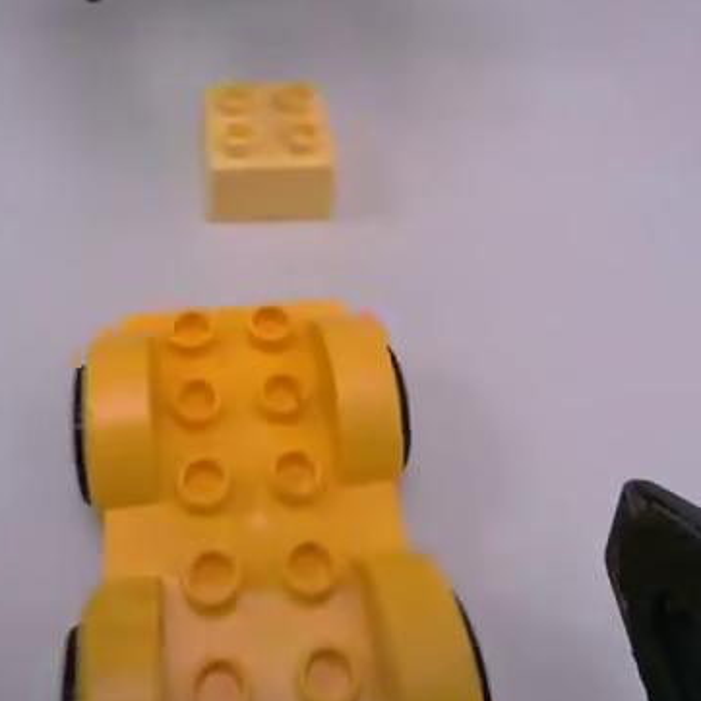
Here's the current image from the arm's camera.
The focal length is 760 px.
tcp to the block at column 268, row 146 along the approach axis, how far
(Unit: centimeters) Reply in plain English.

The approach-axis offset between the TCP and the block at column 268, row 146 is 11.4 cm.

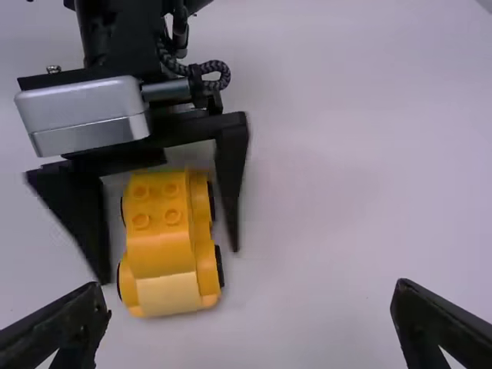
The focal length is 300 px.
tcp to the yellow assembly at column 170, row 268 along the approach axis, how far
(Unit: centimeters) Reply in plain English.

The approach-axis offset between the TCP and the yellow assembly at column 170, row 268 is 5.4 cm.

